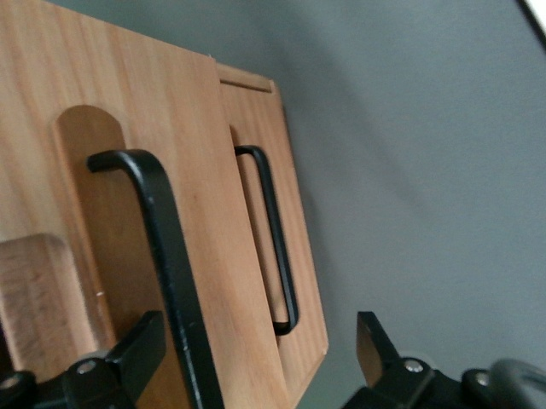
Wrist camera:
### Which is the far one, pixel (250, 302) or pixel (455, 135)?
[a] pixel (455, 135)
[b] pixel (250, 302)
a

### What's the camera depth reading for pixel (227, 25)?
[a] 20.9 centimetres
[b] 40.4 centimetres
b

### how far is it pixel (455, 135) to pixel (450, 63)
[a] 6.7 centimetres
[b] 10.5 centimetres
a

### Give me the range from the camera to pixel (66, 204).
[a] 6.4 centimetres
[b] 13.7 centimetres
b

